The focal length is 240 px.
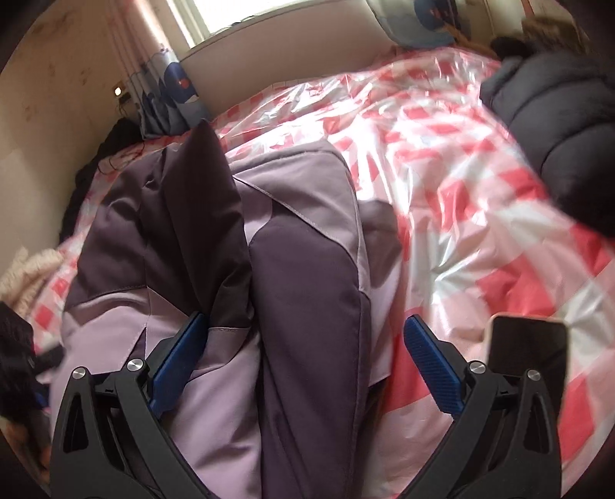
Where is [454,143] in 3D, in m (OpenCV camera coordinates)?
(0.222, -0.161, 0.278)

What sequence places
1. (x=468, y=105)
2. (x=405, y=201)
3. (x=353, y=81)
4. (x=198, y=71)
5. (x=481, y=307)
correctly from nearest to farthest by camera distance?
(x=481, y=307)
(x=405, y=201)
(x=468, y=105)
(x=353, y=81)
(x=198, y=71)

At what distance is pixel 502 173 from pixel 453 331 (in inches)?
8.22

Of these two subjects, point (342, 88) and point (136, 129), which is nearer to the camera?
point (342, 88)

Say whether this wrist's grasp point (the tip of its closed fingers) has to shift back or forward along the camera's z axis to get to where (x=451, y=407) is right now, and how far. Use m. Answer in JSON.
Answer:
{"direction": "back", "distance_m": 0.076}

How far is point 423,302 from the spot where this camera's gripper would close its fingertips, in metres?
0.077

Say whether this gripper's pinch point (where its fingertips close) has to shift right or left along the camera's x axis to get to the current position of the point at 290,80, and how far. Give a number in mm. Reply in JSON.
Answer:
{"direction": "left", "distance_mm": 73}

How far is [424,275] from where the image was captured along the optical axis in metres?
0.149

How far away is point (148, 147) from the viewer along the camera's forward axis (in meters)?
0.789

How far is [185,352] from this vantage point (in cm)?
8.2

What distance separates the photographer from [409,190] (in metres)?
0.209

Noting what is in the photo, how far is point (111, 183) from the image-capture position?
68.7 cm

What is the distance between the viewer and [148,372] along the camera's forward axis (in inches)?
2.37

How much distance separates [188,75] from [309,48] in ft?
1.818

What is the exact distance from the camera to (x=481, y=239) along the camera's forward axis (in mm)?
150

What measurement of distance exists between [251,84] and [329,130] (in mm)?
719

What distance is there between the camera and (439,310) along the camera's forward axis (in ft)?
0.443

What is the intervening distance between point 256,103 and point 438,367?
0.952 meters

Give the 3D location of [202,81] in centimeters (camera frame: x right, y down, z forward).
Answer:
(-46.7, -76.5, 79.1)

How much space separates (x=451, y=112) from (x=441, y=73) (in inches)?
10.66

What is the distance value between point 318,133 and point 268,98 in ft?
1.517

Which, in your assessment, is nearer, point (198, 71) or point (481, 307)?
point (481, 307)

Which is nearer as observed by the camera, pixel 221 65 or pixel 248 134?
pixel 248 134

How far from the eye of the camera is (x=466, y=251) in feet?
0.497

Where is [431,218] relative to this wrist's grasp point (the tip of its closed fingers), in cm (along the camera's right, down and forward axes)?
(10.5, -6.3, 5.1)

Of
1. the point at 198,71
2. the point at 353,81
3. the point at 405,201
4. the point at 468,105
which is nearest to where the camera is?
the point at 405,201

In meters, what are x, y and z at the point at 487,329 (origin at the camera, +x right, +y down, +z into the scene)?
(0.119, 0.052, 0.115)
